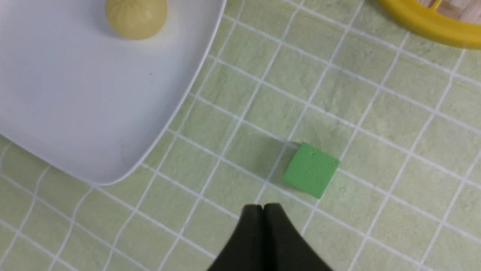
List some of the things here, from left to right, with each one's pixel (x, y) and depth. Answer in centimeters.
white tray: [91, 102]; 34.4 cm
yellow potato: [132, 19]; 30.5 cm
green cube: [310, 170]; 27.5 cm

